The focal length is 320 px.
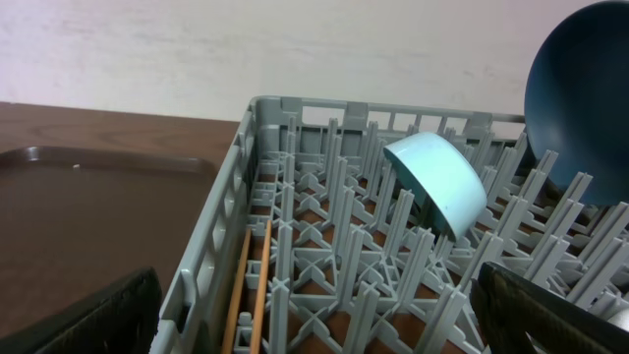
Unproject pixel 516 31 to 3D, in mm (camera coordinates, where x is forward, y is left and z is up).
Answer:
(527, -342, 240)

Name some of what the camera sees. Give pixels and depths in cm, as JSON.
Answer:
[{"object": "light-blue bowl", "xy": [438, 182], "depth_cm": 27.2}, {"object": "chopsticks", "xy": [261, 282], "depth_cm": 27.3}, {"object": "dark-blue plate", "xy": [580, 88], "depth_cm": 38.3}]

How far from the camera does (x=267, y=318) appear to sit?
257 mm

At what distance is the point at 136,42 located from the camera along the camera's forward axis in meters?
0.537

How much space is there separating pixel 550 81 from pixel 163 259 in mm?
489

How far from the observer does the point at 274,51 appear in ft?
1.791

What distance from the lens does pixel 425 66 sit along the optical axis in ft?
1.829

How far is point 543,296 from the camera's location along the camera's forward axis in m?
0.072

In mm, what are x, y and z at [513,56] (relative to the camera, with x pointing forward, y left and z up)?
(547, -350, 206)

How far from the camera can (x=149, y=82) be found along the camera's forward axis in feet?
1.872

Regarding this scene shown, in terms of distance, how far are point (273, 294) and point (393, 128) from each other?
0.364 m

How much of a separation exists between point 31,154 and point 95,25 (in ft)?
0.800

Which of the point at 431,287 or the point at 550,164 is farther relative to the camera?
the point at 550,164

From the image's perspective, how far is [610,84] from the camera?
0.363 meters

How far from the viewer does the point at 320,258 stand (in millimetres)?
307

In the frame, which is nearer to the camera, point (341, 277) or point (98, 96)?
point (341, 277)

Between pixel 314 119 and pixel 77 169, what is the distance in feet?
1.073

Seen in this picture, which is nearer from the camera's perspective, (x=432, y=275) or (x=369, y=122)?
(x=432, y=275)
